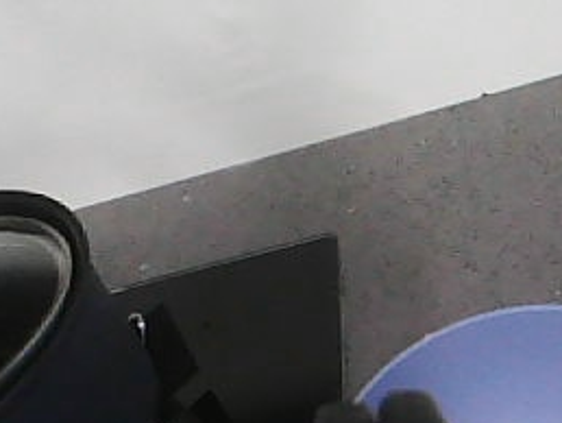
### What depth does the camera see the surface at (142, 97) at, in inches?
26.9 inches

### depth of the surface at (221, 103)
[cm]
68.8 centimeters

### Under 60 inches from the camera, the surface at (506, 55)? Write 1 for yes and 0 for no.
1

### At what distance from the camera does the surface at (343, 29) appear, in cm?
65.6 centimeters

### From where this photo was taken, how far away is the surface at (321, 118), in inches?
27.4 inches

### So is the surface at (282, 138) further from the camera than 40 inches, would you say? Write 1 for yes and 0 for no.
0

